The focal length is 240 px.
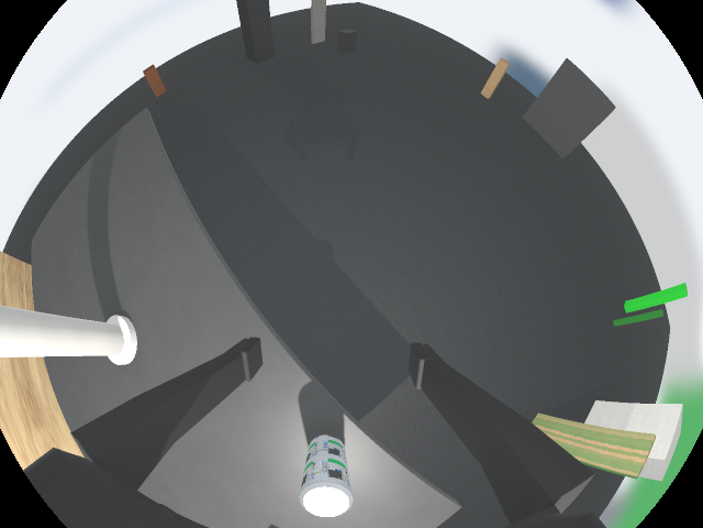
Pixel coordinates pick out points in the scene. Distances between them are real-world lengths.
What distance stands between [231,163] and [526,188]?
2.239m

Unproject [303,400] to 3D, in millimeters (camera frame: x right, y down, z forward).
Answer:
(-68, 193, 299)

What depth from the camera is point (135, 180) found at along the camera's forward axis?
37.5 centimetres

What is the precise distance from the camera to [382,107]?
5.348 ft

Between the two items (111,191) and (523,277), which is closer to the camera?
(111,191)

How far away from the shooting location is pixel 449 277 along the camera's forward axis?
126.5 cm

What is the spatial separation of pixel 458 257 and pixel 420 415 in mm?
894

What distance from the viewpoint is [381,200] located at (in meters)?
1.363

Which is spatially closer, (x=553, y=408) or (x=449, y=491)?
(x=449, y=491)

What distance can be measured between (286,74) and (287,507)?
2.660 metres

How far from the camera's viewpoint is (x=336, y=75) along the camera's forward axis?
173.8 centimetres

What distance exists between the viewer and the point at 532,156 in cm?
169.9

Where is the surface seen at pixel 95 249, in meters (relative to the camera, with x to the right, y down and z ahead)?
(-0.577, -0.033, 0.321)

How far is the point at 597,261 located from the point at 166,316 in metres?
2.900

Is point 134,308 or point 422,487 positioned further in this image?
point 134,308

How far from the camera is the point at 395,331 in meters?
1.158

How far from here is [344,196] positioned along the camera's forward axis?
1.350m
